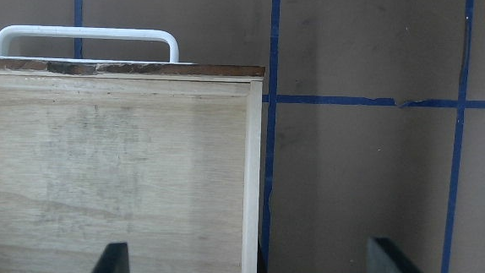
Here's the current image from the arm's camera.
Before grasping, in my camera's picture, do I need to go up or down to point straight at the white handle seen at (13,31)?

Shift up, then it points at the white handle seen at (13,31).

Would you say the white handle seen at (13,31) is left or right of the gripper?

From what I can see, left.

Give the along-axis distance from the fingertip plane to the white handle seen at (13,31).

The white handle seen at (13,31) is 0.197 m ahead.

